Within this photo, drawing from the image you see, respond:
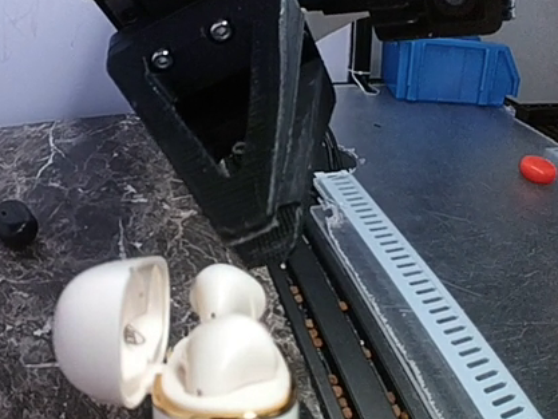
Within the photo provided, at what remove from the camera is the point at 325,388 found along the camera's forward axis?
0.869 ft

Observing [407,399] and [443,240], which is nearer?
[407,399]

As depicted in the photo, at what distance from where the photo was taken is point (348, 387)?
0.871 feet

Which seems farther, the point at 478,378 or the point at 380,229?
the point at 380,229

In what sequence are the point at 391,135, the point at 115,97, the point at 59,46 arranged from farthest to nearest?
1. the point at 115,97
2. the point at 59,46
3. the point at 391,135

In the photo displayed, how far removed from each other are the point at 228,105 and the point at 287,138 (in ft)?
0.144

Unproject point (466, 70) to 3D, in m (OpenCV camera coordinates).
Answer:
(0.322, -0.227, 0.711)

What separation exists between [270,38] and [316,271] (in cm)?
25.8

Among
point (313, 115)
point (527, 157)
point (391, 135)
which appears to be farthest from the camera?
point (391, 135)

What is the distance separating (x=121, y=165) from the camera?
0.512 metres

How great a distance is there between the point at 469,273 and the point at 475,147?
28.5 centimetres

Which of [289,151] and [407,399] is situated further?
[407,399]

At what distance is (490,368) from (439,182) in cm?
26.1

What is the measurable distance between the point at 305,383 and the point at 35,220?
278 millimetres

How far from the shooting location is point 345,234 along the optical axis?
404 millimetres

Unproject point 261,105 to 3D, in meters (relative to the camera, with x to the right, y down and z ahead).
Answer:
(-0.004, -0.028, 0.122)

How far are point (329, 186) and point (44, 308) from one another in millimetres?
300

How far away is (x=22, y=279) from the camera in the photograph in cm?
32.9

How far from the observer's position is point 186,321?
309 millimetres

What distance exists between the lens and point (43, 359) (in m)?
0.264

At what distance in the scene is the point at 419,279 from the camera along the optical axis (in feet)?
1.153

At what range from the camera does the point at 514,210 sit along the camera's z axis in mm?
445

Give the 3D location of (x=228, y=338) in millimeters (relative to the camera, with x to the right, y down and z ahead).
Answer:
(-7, 19, 66)
